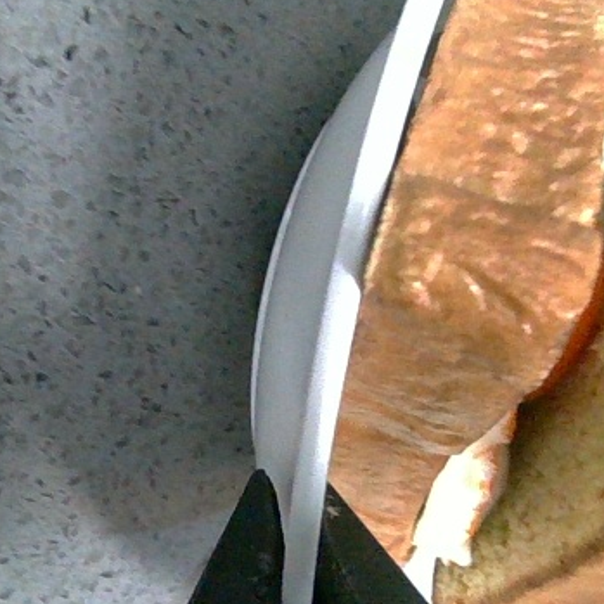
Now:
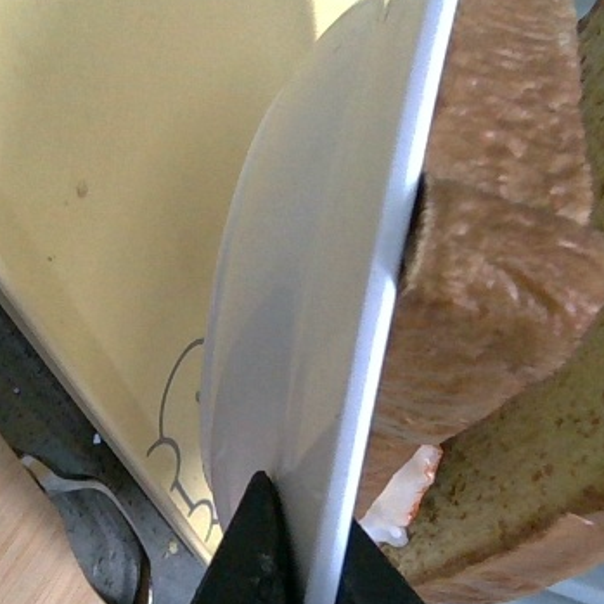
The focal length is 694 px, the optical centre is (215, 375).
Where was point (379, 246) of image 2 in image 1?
moved
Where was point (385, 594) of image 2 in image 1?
on the gripper
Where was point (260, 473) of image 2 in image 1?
on the gripper
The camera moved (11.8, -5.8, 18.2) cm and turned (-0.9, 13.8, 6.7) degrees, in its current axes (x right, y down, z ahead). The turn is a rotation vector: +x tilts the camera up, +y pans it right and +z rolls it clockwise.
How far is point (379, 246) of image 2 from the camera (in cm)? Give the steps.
Same point in image 1: it moved, so can't triangulate
Depth ≈ 6.8 cm
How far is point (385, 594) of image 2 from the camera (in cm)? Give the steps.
Same point in image 1: it moves with the camera, so can't triangulate
Depth ≈ 7.4 cm
